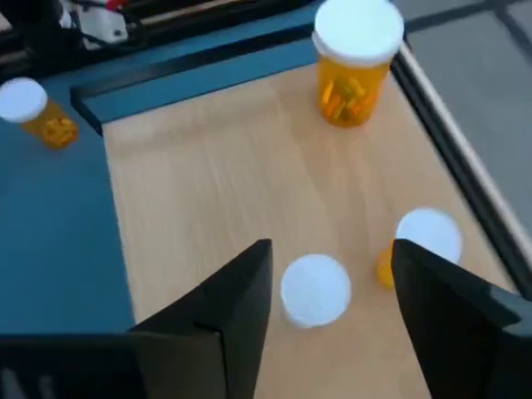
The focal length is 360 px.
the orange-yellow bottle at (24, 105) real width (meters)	0.04
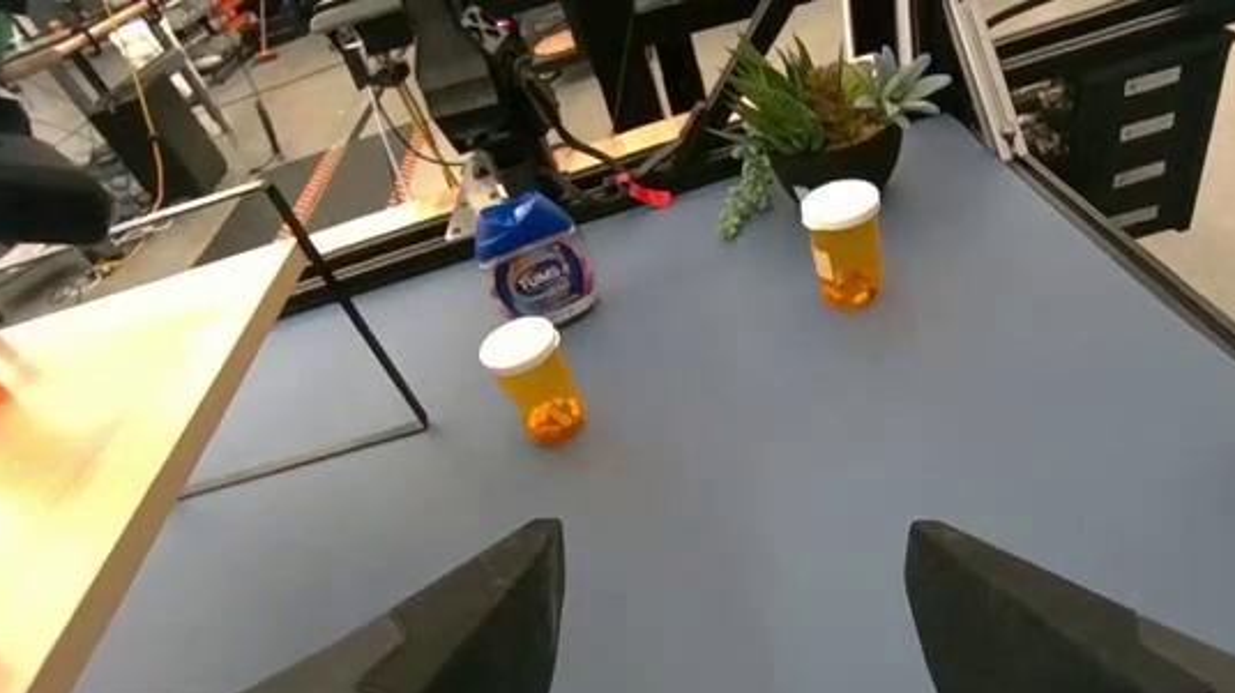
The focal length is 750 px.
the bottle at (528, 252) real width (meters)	0.06
